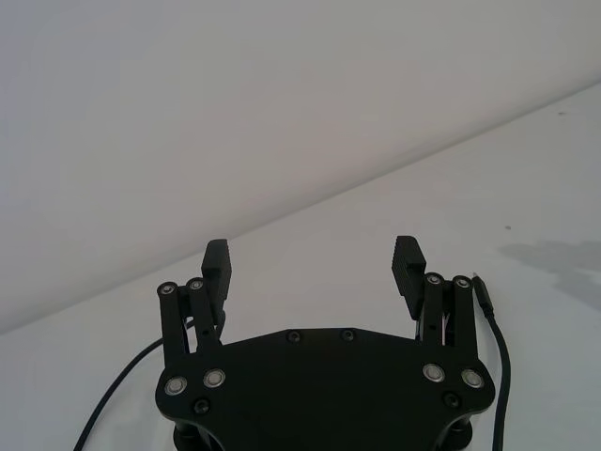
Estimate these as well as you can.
> Which sits further from the lens, the spot at column 529, row 297 or the spot at column 285, row 145?
[A] the spot at column 285, row 145
[B] the spot at column 529, row 297
[A] the spot at column 285, row 145
> Which of the two, the spot at column 235, row 382 or the spot at column 396, row 44, is further from the camera?
[A] the spot at column 396, row 44
[B] the spot at column 235, row 382
[A] the spot at column 396, row 44
> Tell me if the spot at column 25, row 422 is beyond 25 cm from the camera.
[A] No
[B] Yes
[B] Yes
> Can you tell how far the spot at column 537, row 141 is from the camera?
[A] 46.1 cm
[B] 68.2 cm
[A] 46.1 cm
> how far away is the spot at column 396, row 44 from the spot at column 340, row 202
[A] 11.9 cm
[B] 6.3 cm
[C] 22.4 cm
[C] 22.4 cm
> Compute the depth of the spot at column 340, row 202 in camera coordinates.
[A] 23.9 cm
[B] 72.6 cm
[C] 34.6 cm
[D] 50.1 cm
[D] 50.1 cm
